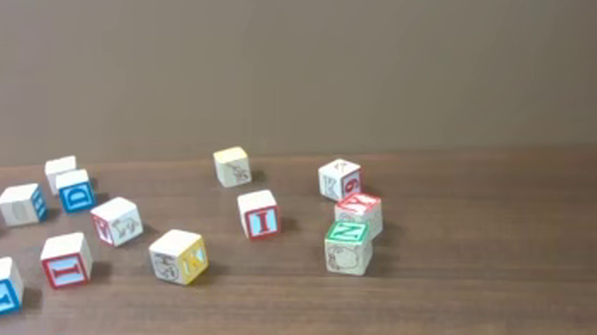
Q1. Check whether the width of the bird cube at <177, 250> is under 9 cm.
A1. yes

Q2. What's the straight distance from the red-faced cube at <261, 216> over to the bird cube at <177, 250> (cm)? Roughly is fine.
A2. Just about 8 cm.

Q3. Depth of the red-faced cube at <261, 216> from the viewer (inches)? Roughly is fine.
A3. Around 19 in.

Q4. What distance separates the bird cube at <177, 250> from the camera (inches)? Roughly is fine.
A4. It's about 17 in away.

